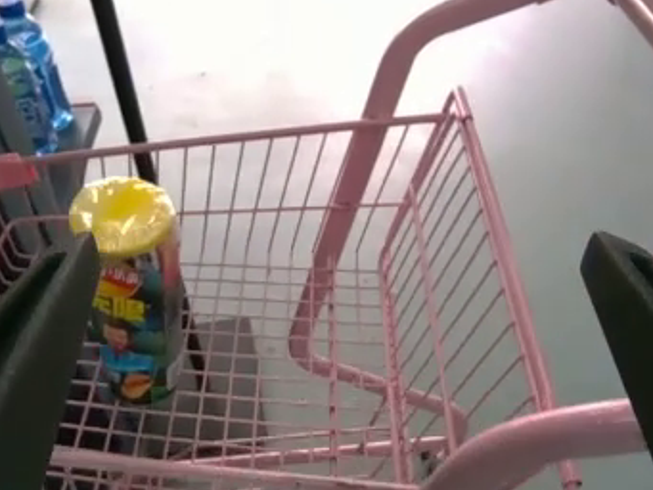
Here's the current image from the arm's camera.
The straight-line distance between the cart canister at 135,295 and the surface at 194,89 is 1.8 m.
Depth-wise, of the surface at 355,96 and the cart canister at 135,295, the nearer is the cart canister at 135,295.
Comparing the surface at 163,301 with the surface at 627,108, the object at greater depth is the surface at 627,108.
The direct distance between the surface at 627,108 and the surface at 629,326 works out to 2.1 m.
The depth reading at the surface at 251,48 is 2.3 m.
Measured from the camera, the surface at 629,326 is 0.1 m away.
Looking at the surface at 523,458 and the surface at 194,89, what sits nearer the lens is the surface at 523,458.
